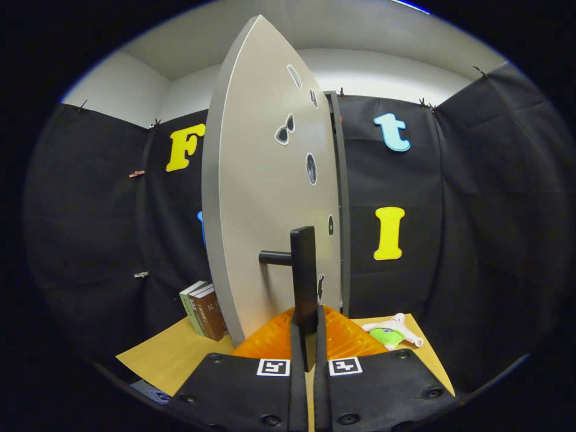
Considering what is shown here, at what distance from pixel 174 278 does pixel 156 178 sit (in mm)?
543

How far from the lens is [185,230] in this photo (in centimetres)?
78.3

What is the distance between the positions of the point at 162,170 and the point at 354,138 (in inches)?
34.63

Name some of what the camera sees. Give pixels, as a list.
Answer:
- pale wall (118, 87)
- wooden tabletop (173, 357)
- open cabinet door (262, 197)
- plush toy (395, 332)
- black cloth wall (94, 240)

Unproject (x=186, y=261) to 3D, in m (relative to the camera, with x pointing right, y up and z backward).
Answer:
(-0.458, -0.224, -0.778)

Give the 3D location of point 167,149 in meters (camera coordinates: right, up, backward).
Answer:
(-0.599, 0.374, -0.784)

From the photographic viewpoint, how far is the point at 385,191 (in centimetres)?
70.8

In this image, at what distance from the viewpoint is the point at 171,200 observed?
78.3cm

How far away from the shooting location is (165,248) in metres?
0.776

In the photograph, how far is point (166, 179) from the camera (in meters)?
0.781

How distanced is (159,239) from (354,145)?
97.1 centimetres

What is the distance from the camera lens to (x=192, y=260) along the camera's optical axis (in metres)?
0.779

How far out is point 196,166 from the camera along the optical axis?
2.595 feet

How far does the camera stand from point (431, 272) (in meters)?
0.700
